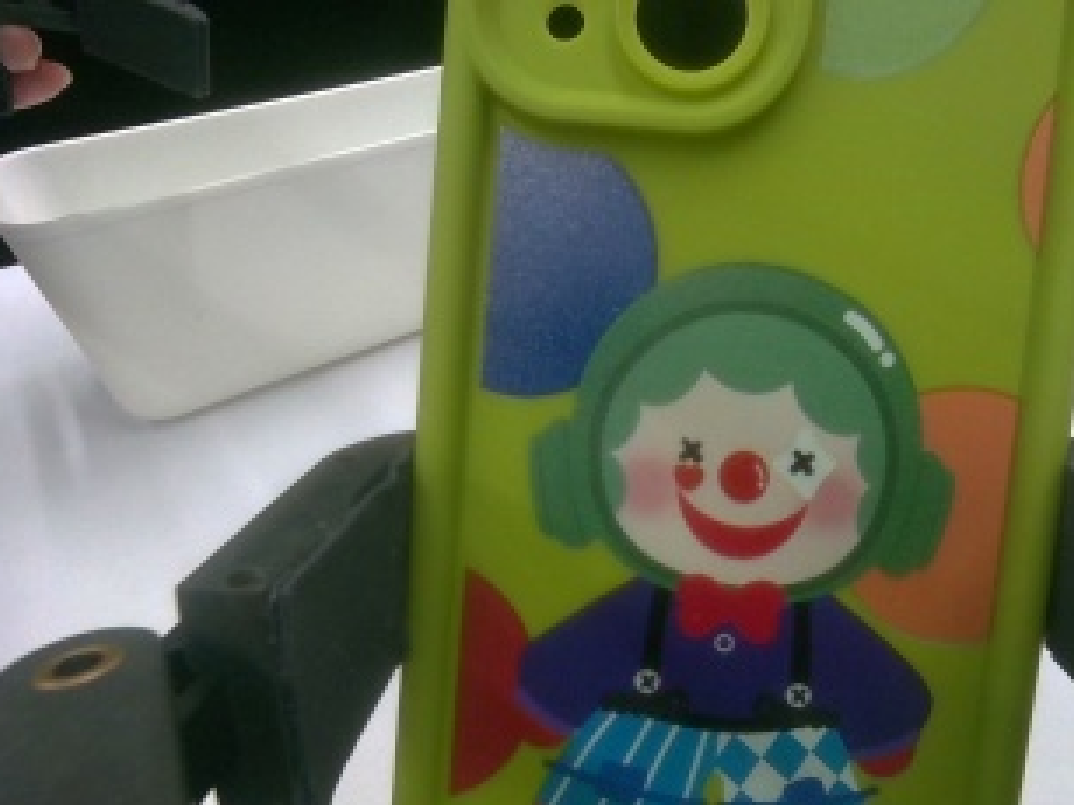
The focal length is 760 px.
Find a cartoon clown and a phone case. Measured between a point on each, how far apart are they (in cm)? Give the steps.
Cartoon clown: at (732, 460), depth ≈ 7.8 cm
Phone case: at (764, 201), depth ≈ 7.6 cm
Difference across the image ≈ 2.6 cm
Depth difference = 7.8 - 7.6 = 0.2 cm
Straight-line distance = sqrt(difference across the image^2 + depth difference^2) = sqrt(2.6^2 + 0.2^2) = 2.6 cm
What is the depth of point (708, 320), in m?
0.077
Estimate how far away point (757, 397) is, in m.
0.078
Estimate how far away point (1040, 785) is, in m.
0.194
